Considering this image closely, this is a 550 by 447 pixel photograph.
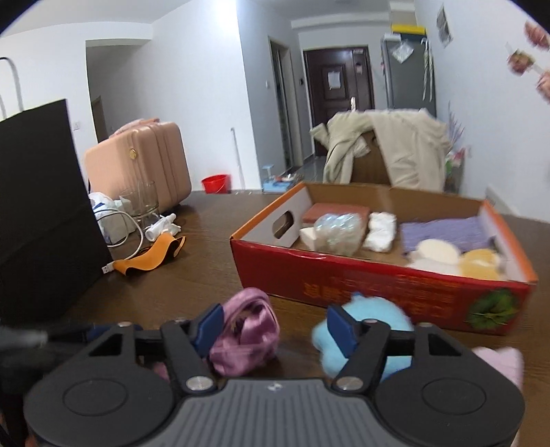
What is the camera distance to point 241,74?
223.5 cm

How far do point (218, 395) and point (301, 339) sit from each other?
0.647ft

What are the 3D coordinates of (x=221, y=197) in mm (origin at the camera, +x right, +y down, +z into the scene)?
(-147, -137, 668)

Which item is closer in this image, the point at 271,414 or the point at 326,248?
the point at 271,414

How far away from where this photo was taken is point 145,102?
9.257 feet

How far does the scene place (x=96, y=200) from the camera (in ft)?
1.647

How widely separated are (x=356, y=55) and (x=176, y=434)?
486.8 centimetres

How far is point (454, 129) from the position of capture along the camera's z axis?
4.960 ft

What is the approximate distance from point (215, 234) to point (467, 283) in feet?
1.347

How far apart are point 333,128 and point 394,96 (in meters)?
1.997

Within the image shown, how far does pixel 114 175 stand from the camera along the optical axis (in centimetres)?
53.7

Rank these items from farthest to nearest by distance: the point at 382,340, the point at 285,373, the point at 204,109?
the point at 204,109, the point at 285,373, the point at 382,340

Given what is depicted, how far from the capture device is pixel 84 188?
1.102 feet

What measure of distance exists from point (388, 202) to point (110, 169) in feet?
2.106

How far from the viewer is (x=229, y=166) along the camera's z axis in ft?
9.498

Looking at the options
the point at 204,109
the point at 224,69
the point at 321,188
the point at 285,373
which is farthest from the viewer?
the point at 204,109

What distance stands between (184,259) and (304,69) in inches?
185.50

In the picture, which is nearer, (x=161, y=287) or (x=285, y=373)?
(x=285, y=373)

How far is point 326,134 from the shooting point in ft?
3.321

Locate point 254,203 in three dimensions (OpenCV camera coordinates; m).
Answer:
(-0.051, -0.104, 0.586)

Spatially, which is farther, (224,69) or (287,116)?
(287,116)

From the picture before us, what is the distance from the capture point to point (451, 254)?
256mm

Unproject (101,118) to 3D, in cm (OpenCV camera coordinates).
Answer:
(-306.2, -227.3, 325.6)
